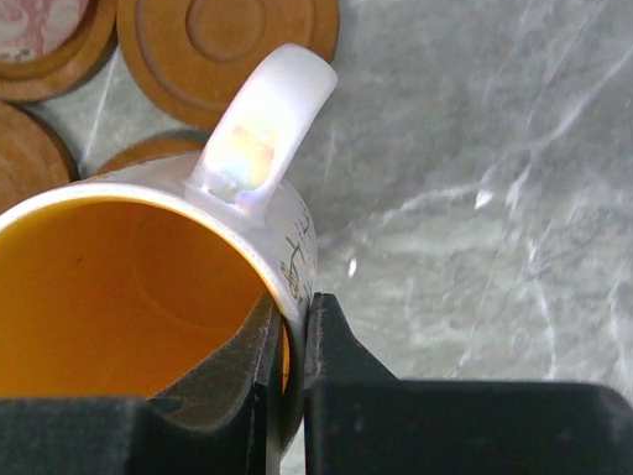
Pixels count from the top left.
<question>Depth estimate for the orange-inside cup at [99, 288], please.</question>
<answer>The camera is 0.178 m from the orange-inside cup at [99, 288].</answer>
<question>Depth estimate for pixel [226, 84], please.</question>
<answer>The camera is 0.265 m from pixel [226, 84].</answer>
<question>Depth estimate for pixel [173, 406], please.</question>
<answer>The camera is 0.072 m from pixel [173, 406].</answer>
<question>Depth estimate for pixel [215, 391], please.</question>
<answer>The camera is 0.080 m from pixel [215, 391].</answer>
